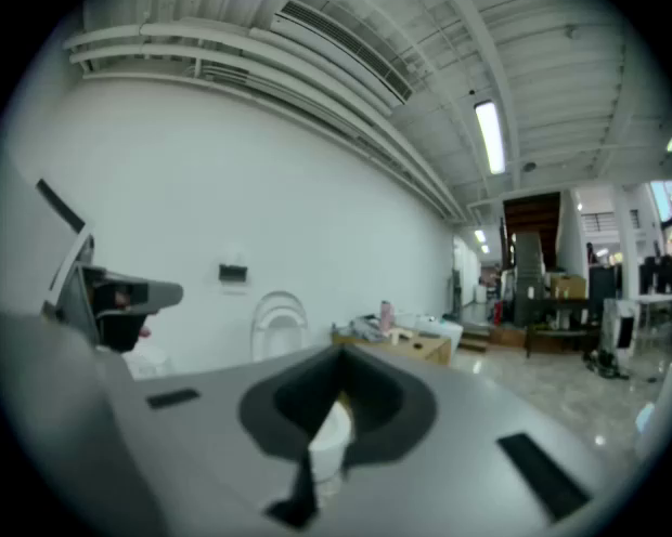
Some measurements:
**nearer the camera? the spot at pixel (349, 327) or the spot at pixel (482, 215)**
The spot at pixel (349, 327).

**What's the depth of the spot at pixel (379, 136) in this frame?**
Approx. 1.38 m.

**nearer the camera? the spot at pixel (441, 169) or the spot at pixel (416, 166)**
The spot at pixel (416, 166).

**I'd like to know which is nearer the camera: the spot at pixel (399, 223) or the spot at pixel (308, 174).**
The spot at pixel (308, 174).

**The spot at pixel (349, 327) is how far from the spot at pixel (379, 136)?**
Approx. 1.91 m.

